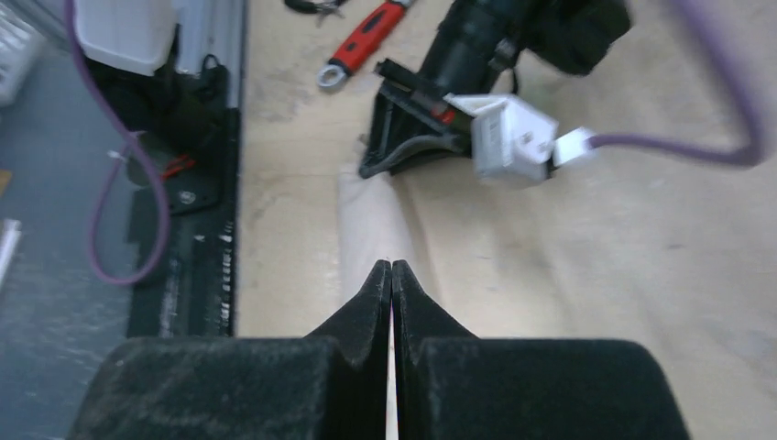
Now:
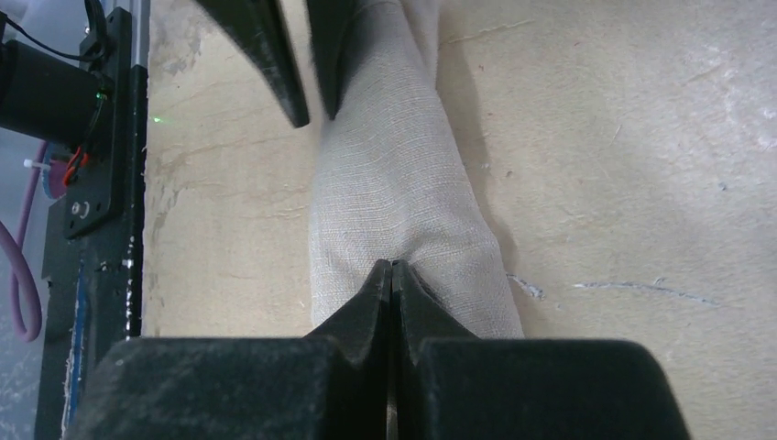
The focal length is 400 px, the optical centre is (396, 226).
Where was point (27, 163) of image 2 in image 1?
[113, 154]
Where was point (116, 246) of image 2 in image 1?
[214, 226]
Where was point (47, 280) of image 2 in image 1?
[135, 244]
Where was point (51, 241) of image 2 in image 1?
[138, 217]
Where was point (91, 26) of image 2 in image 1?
[203, 73]
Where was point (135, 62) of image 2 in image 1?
[232, 105]
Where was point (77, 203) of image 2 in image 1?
[186, 192]
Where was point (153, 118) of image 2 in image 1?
[251, 147]
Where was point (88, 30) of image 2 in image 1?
[199, 75]
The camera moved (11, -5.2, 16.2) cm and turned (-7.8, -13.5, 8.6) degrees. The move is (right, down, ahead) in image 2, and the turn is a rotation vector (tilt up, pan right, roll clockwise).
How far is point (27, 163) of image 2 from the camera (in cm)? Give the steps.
Match in image 1: (113, 154)
Lens distortion: small
With the camera's turn undone = (113, 154) rotated by (7.8, 13.5, -8.6) degrees = (221, 142)
Parallax in x = 221 − 27 = 194 px
Pixels from centre = 221 − 396 = -175 px
Depth = (focal length × move right − pixels from centre × move ahead) ÷ parallax = (400 × 11 − (-175) × 16.2) ÷ 194 = (4400 − (-2835)) ÷ 194 = 7235 ÷ 194 = 37.3 cm
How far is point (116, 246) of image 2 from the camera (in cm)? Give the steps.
Match in image 1: (214, 226)
Lens distortion: small
With the camera's turn undone = (214, 226) rotated by (7.8, 13.5, -8.6) degrees = (316, 192)
Parallax in x = 316 − 116 = 200 px
Pixels from centre = 316 − 396 = -80 px
Depth = (focal length × move right − pixels from centre × move ahead) ÷ parallax = (400 × 11 − (-80) × 16.2) ÷ 200 = (4400 − (-1296)) ÷ 200 = 5696 ÷ 200 = 28.5 cm
